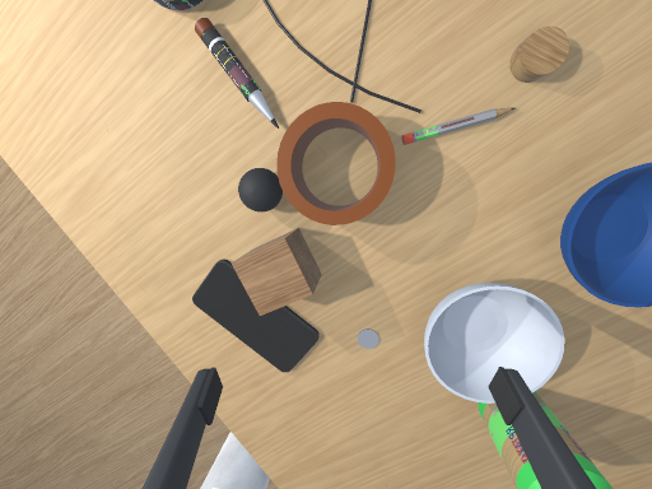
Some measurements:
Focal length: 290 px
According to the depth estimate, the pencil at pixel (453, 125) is 0.263 meters from the camera.
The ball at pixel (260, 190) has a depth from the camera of 0.266 meters.
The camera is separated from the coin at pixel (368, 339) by 0.328 meters.
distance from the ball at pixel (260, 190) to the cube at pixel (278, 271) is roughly 0.076 meters
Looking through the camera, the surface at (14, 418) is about 1.654 meters away.
